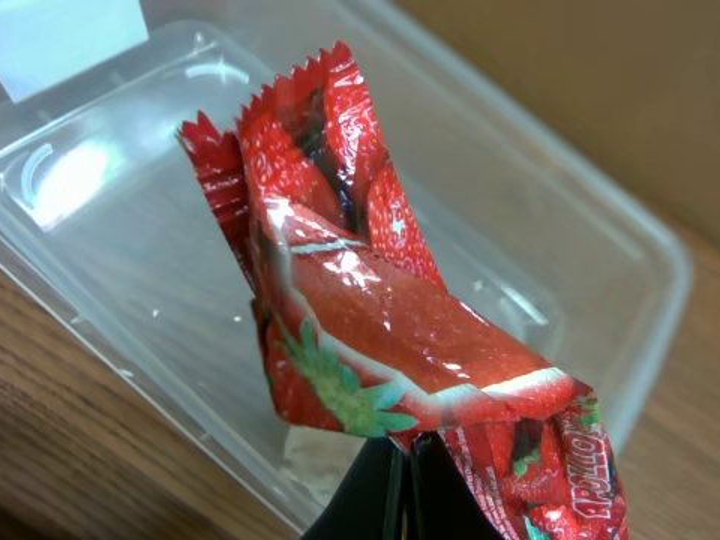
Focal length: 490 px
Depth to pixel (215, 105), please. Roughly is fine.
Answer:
Pixel (215, 105) is at a depth of 33cm.
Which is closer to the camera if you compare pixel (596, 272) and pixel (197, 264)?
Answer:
Of pixel (596, 272) and pixel (197, 264), the one in front from the camera's view is pixel (596, 272).
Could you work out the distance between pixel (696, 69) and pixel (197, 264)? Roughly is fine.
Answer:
Between pixel (696, 69) and pixel (197, 264), the distance is 31cm.
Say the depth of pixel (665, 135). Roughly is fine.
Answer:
Pixel (665, 135) sits 31cm from the camera.
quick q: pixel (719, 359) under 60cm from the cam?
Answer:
Yes.
